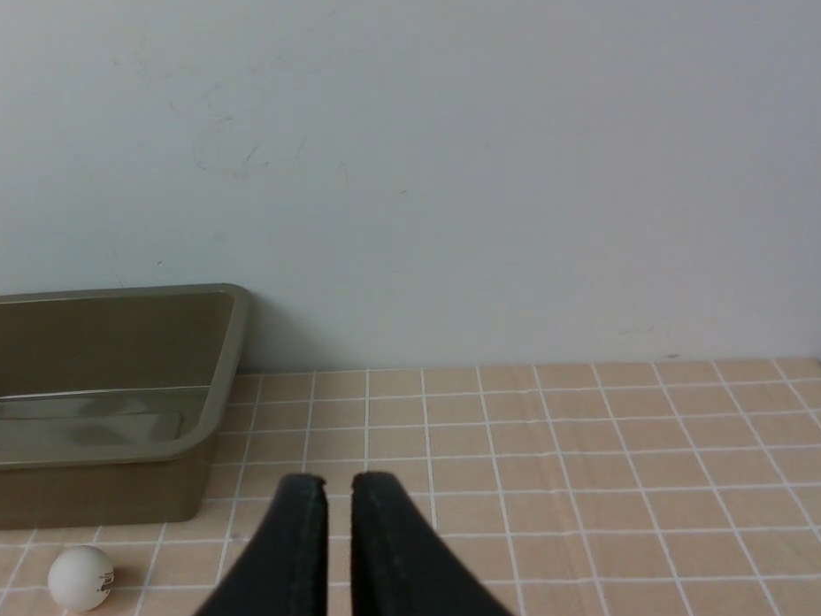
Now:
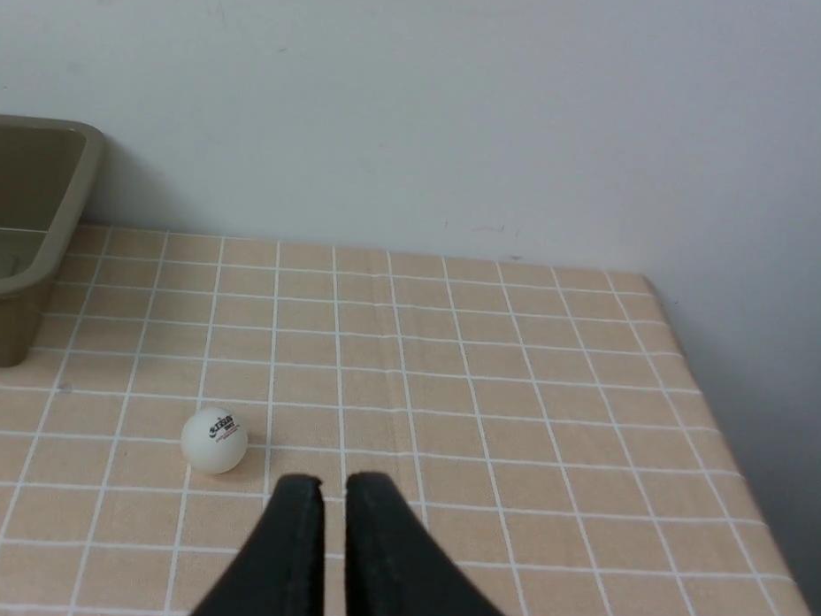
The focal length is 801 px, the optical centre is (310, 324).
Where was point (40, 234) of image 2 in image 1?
[203, 389]
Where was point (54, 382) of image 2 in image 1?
[226, 532]
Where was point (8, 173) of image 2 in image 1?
[167, 337]
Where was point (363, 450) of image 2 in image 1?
[539, 580]
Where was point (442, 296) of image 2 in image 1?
[598, 405]
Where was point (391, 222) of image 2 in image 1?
[532, 336]
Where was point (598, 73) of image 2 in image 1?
[726, 165]
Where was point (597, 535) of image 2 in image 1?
out of view
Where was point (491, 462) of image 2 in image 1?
[680, 581]
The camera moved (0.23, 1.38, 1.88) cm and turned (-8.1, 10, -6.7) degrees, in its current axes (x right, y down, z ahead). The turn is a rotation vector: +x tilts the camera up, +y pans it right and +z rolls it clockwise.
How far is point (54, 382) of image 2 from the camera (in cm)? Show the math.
Match in image 1: (226, 532)
Lens distortion: small
Corrected for the turn = (226, 532) rotated by (8.1, -10, 6.7) degrees = (67, 400)
Disparity in y = 400 - 382 = 18 px
Pixels from centre = 400 - 324 = 76 px
Depth = (focal length * move down - pixels from centre * move ahead) / disparity = (801 * 1.38 - 76 * 1.88) / 18 = (1105.38 - 142.88) / 18 = 962.5 / 18 = 53.5 cm
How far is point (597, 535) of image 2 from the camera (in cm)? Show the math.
Match in image 1: out of view, so can't triangulate
Estimated depth ~ 48.2 cm
